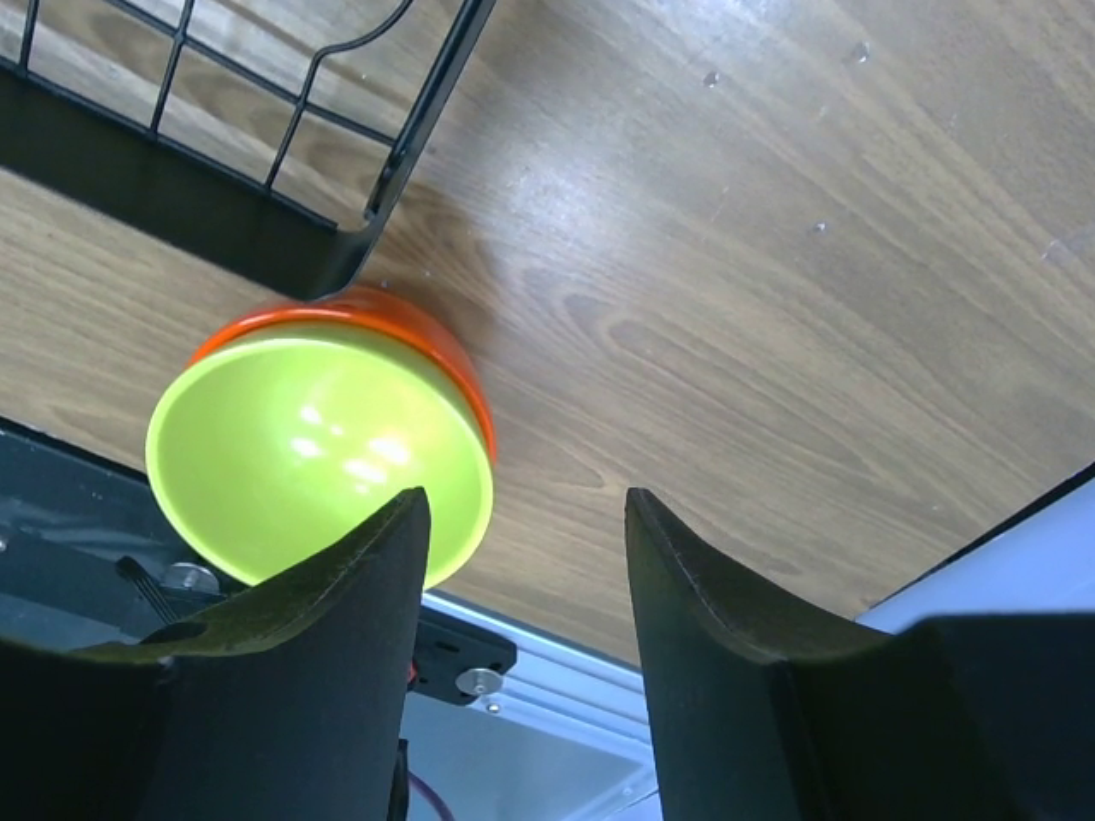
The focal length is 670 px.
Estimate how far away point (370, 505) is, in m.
0.265
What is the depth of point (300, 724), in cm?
7.2
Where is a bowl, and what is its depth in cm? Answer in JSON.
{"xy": [298, 426], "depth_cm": 25.4}
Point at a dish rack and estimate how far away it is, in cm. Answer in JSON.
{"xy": [71, 144], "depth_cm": 18.4}
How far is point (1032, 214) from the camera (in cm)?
25.2
